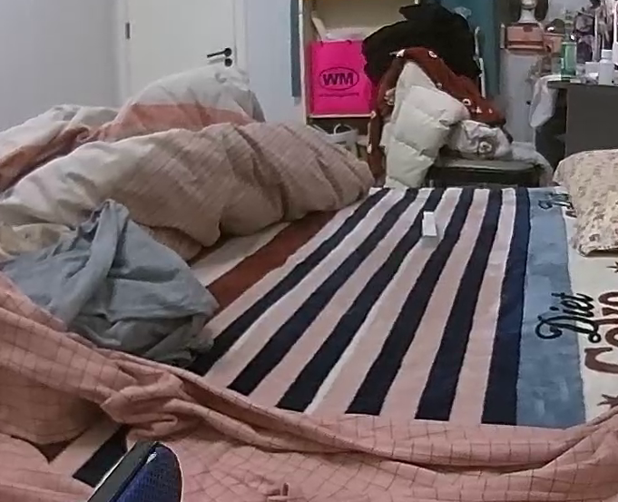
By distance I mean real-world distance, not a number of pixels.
point-to-point distance point (443, 309)–point (509, 59) ... 8.2 ft
point (426, 177) depth from viewpoint ... 6.6 ft
far object point (509, 59) vs point (107, 390) ... point (509, 59)
point (556, 0) range from camera ... 8.5 ft
nearest pick (point (6, 109), point (434, 9)) ... point (434, 9)
depth to point (443, 309) ... 2.4 ft
